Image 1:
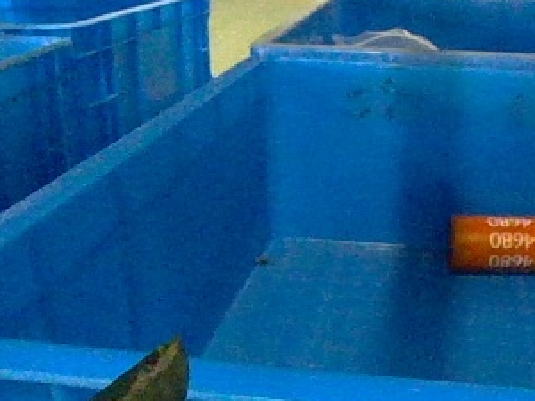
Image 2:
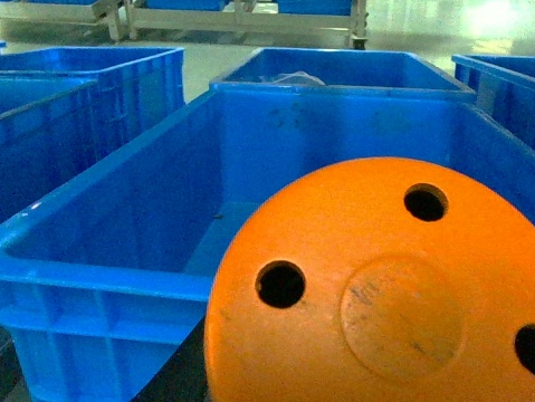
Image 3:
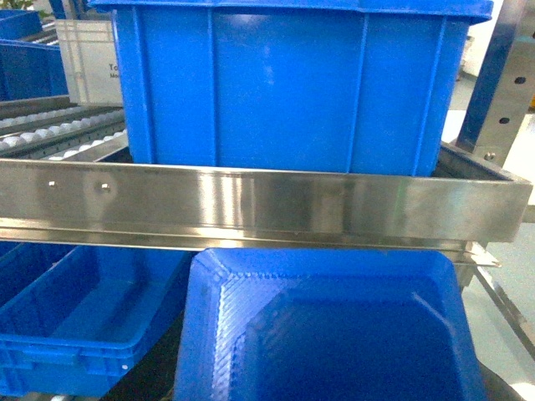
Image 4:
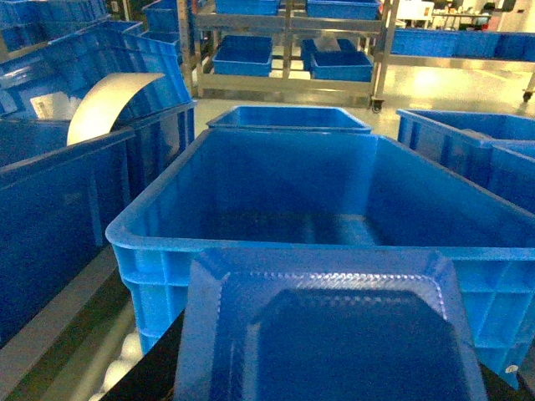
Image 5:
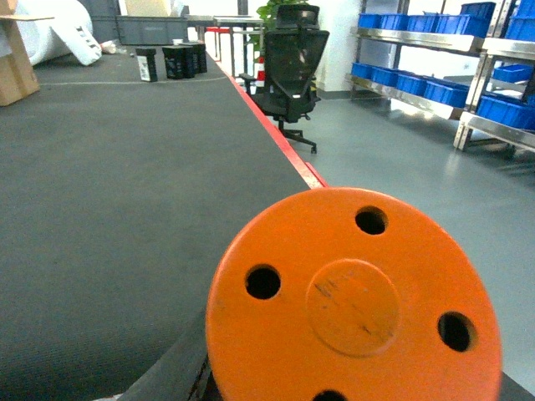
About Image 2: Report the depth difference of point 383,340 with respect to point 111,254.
about -24.1cm

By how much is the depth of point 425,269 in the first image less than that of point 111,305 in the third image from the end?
39.2cm

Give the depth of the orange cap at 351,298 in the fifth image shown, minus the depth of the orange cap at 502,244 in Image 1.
-44.7cm

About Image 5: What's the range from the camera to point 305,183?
about 64.2cm

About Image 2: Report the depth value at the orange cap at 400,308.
about 6.6cm

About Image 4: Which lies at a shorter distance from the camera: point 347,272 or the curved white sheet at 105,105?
point 347,272

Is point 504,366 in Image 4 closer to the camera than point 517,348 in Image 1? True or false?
true

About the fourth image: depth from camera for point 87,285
about 38.8cm

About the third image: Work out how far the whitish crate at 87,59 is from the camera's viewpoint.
about 91.7cm

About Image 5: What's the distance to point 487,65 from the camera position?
about 261.2cm

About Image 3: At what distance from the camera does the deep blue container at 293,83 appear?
about 31.3cm

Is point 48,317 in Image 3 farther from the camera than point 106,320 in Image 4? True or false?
true

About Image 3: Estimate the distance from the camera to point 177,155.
about 34.8cm

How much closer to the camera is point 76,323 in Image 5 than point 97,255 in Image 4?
13.5cm

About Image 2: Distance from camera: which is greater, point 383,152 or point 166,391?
point 383,152

